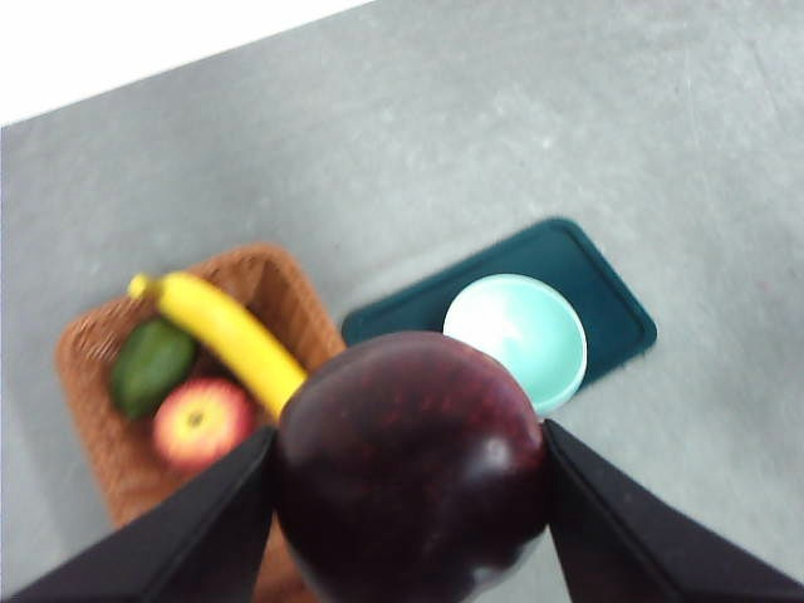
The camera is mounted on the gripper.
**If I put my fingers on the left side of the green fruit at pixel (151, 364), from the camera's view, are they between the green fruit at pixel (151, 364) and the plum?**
no

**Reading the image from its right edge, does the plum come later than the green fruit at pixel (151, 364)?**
no

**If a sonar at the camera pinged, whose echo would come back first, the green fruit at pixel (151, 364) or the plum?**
the plum

